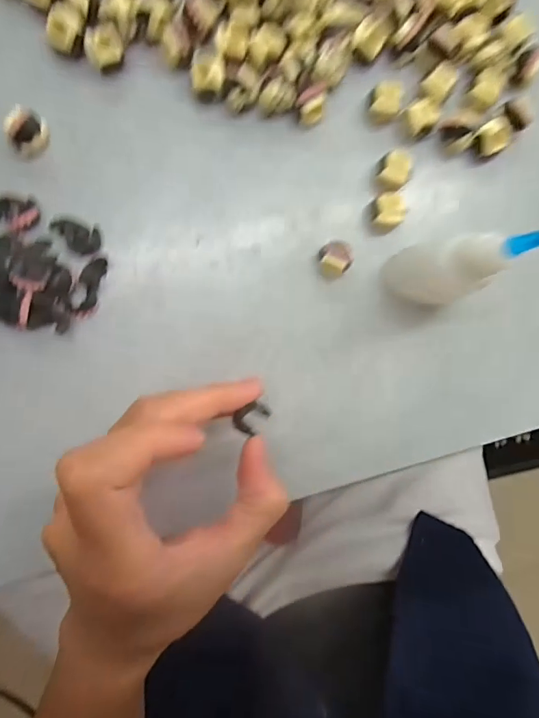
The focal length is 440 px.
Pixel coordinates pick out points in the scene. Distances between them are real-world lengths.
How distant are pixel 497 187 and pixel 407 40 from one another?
0.085 meters

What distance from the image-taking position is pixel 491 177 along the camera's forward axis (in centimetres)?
23.0

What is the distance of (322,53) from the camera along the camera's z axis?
0.200 meters

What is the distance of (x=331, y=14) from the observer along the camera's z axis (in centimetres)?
20.2

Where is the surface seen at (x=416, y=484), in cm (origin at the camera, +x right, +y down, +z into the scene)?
(13.3, 11.4, 40.5)

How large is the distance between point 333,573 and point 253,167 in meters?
0.318

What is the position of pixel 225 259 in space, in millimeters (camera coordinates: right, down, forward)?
(-21, -48, 214)

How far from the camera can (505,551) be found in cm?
113.2

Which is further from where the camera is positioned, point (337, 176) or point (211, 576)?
point (337, 176)

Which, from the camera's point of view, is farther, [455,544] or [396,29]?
[455,544]

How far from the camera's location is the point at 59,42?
0.192 meters

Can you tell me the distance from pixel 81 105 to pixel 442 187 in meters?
0.180

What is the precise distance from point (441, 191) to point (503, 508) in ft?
3.830

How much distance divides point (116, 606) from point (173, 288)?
13.2cm

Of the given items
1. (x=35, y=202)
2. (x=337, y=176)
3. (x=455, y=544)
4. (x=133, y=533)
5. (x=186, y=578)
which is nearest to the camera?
(x=133, y=533)

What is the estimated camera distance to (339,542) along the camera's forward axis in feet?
1.276

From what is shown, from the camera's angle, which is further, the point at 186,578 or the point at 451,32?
the point at 451,32

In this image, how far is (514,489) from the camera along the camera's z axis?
1.161m

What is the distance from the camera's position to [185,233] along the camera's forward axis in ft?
0.694

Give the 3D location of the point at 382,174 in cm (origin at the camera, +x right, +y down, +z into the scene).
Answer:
(5.4, -8.8, 21.1)

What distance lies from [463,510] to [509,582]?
910 mm

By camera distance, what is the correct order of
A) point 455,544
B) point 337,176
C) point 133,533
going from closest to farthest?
point 133,533 → point 337,176 → point 455,544

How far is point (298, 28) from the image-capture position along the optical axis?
20.0 cm
